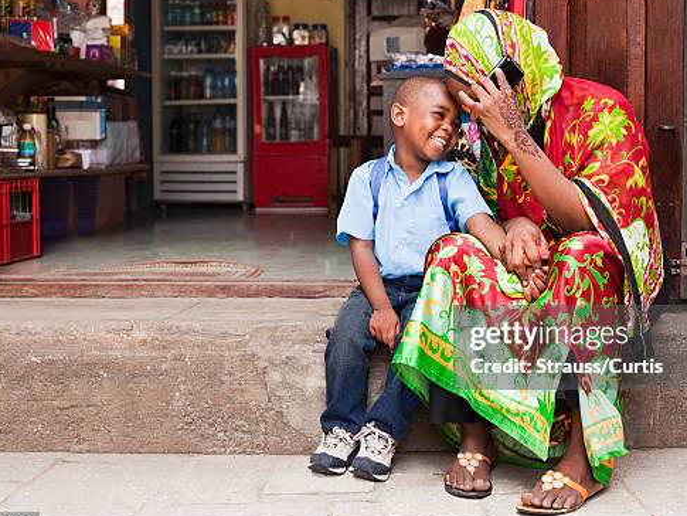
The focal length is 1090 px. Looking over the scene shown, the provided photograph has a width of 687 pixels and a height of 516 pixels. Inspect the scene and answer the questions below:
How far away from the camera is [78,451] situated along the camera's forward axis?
2895mm

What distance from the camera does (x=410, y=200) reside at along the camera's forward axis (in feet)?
8.91

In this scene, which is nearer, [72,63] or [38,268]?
[38,268]

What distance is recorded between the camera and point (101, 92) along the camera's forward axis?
7.11m

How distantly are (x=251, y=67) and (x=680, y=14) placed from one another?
6.85 metres

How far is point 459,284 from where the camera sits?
2472 mm

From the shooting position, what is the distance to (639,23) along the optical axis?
3.23m

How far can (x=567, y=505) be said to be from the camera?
91.0 inches

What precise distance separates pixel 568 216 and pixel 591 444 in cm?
51

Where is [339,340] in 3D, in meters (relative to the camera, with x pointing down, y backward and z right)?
(0.20, -2.68, -0.01)

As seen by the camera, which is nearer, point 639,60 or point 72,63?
point 639,60

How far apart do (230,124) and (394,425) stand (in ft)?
25.3

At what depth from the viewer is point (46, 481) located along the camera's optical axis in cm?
263

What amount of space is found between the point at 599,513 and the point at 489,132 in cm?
89

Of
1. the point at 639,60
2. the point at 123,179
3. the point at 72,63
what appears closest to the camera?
the point at 639,60

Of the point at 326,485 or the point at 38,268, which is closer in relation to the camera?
the point at 326,485

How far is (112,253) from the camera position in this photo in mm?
4939

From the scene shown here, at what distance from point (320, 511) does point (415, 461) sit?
0.46m

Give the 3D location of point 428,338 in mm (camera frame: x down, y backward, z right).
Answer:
(179, -2438, 190)

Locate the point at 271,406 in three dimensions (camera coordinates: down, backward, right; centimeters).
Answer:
(39, -287, -19)

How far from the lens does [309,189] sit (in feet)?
31.2

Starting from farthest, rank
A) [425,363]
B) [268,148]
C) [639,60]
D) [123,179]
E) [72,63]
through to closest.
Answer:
[268,148] > [123,179] > [72,63] > [639,60] > [425,363]

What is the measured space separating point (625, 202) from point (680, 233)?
37.6 inches
